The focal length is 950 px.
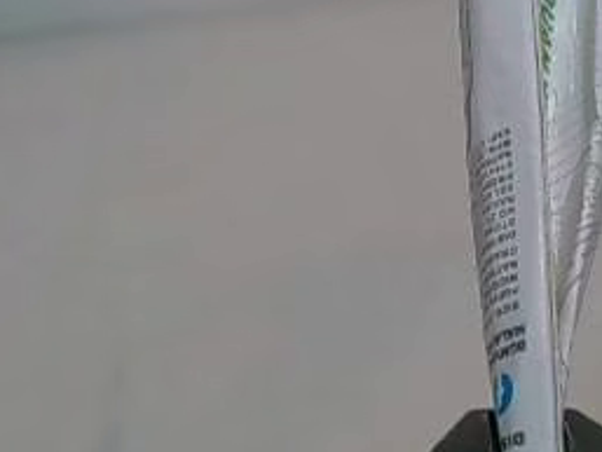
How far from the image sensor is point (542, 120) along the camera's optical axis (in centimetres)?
11.4

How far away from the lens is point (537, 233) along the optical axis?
0.104m

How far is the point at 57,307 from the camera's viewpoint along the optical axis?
1.565 feet

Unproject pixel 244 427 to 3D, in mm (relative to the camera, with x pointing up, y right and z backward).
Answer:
(-79, -21, -375)

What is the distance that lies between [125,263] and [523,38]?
1.337ft

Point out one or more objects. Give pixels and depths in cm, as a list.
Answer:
- flattened white wrapper (530,115): 11.3 cm

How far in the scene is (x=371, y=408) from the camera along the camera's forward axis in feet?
1.219

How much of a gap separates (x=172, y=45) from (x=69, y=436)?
51.1 cm

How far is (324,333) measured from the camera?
0.423 meters

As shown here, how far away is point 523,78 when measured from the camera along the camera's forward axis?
0.383 ft

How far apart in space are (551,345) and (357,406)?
287 millimetres

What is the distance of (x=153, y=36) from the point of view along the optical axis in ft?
2.845

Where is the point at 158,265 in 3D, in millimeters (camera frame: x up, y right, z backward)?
(-21, -71, -500)

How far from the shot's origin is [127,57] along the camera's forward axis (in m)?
0.830
